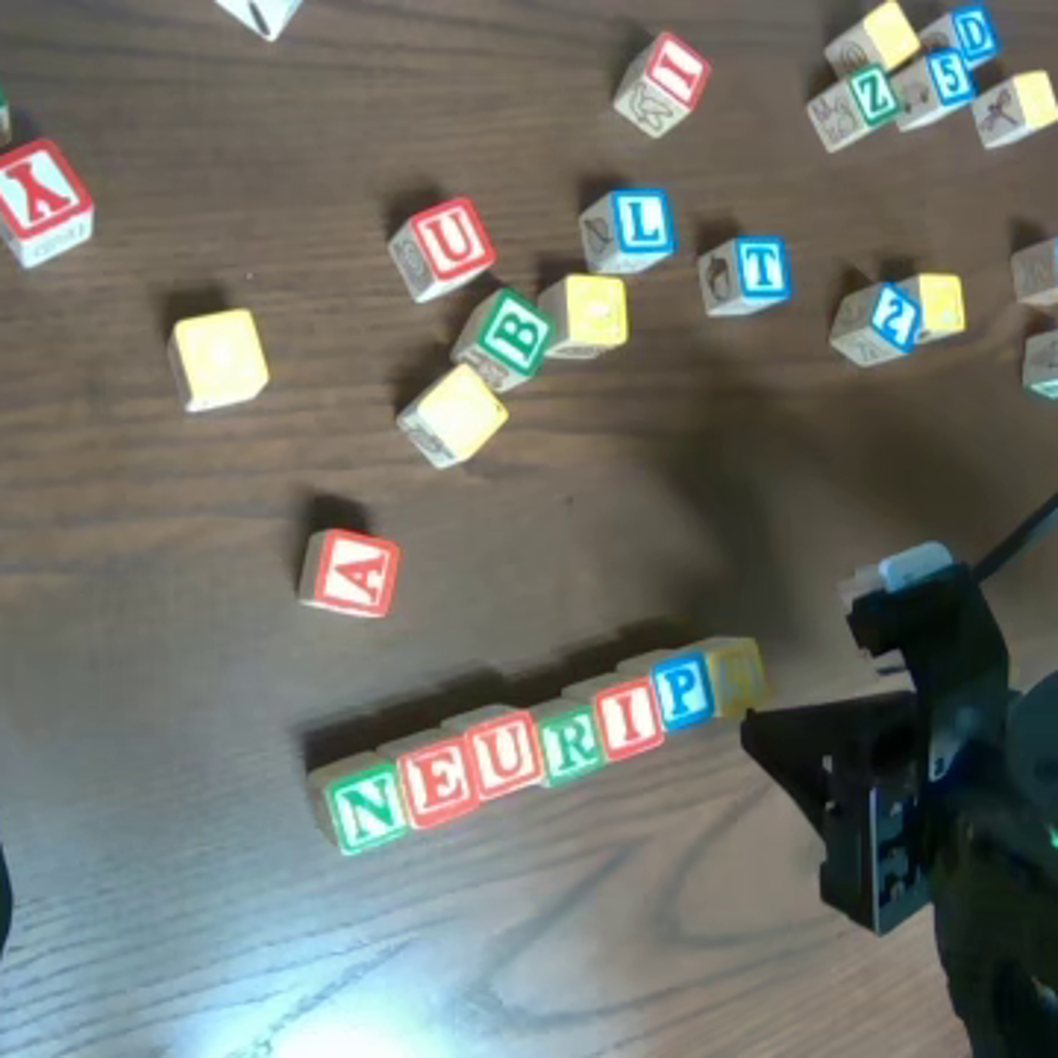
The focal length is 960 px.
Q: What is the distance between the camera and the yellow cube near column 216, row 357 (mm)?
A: 365 mm.
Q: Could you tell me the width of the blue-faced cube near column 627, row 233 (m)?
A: 0.042 m.
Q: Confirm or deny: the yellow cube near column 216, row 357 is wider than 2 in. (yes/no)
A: No.
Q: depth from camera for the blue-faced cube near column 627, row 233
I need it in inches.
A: 17.2 in.
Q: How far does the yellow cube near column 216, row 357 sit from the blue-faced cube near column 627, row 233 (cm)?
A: 19.7 cm.
